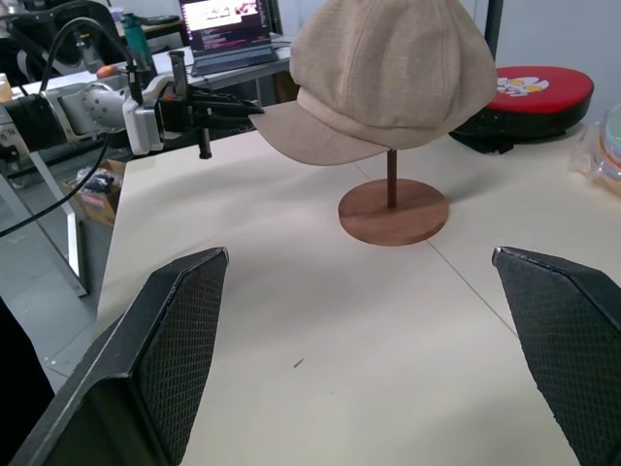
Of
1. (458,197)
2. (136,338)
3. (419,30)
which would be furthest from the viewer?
(458,197)

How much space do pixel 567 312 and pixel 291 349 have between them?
0.957ft

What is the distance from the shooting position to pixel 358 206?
50.1 centimetres

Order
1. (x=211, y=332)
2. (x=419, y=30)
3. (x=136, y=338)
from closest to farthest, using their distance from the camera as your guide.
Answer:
(x=136, y=338)
(x=211, y=332)
(x=419, y=30)

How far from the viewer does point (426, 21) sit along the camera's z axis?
0.33 metres

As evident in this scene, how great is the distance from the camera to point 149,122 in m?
0.37

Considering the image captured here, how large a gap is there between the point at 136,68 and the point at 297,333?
0.30m

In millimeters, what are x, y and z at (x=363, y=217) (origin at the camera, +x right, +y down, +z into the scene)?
(71, -17, 480)

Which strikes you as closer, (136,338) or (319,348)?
(136,338)

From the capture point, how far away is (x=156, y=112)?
379 millimetres

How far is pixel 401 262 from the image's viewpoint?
0.42 meters

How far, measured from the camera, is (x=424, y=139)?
0.37 meters

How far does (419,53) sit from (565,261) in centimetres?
30.2

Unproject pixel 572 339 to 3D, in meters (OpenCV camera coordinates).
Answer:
(0.050, 0.020, 0.072)

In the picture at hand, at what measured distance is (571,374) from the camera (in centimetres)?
7.3

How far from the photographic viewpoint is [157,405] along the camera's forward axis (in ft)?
0.20

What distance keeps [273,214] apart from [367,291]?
0.19 meters

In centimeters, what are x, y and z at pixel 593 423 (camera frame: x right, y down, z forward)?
(5.0, 3.4, 6.7)

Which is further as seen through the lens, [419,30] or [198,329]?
[419,30]

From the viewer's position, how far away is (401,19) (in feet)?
1.08

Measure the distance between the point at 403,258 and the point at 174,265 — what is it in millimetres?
371

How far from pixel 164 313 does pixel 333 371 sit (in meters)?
0.28

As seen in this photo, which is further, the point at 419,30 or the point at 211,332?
the point at 419,30
